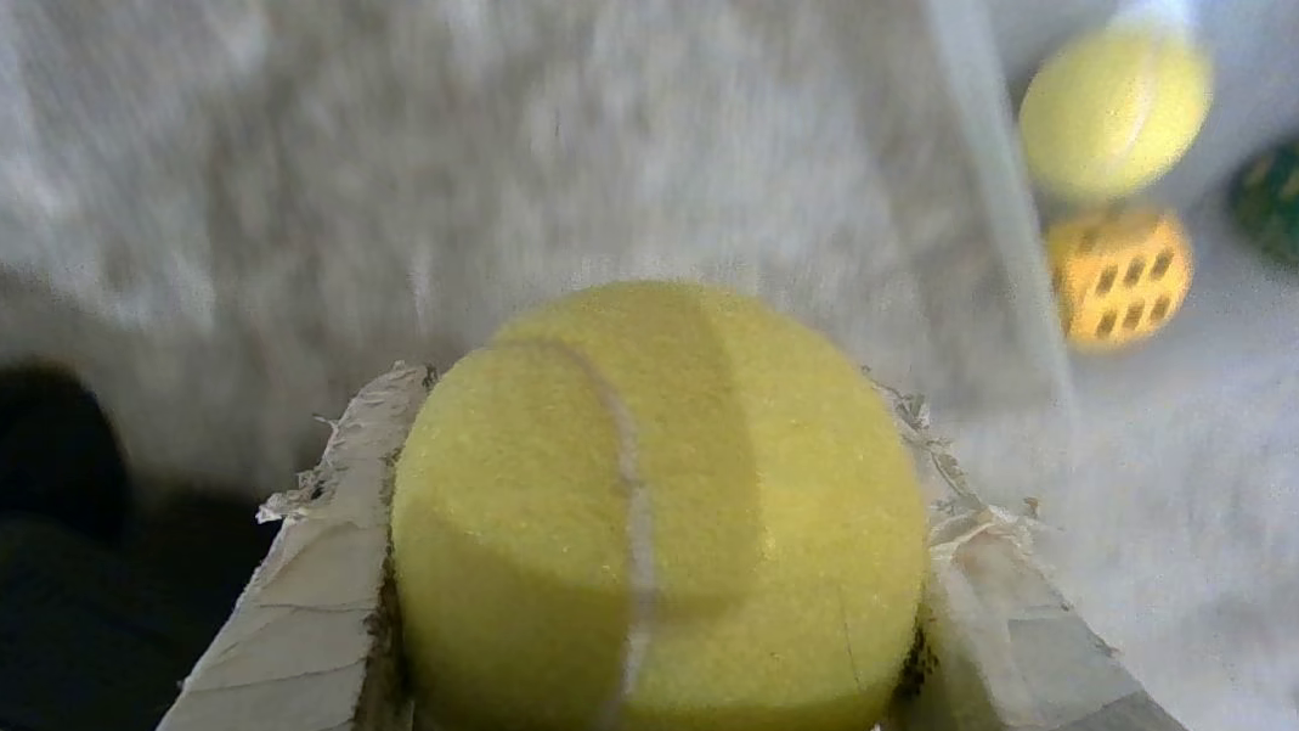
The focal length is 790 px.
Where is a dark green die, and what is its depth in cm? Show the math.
Pixel: (1291, 202)
Endpoints: (1283, 141), (1283, 264)
Size in pixels = 264 - 141 = 123 px
Real size ≈ 5.6 cm
Depth = focal length × real size / size in pixels = 790 × 5.6 / 123 = 36.0 cm
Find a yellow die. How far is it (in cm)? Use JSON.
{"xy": [1119, 276], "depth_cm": 34.4}
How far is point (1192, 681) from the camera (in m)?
0.550
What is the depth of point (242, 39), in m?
0.355
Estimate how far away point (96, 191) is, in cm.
39.4
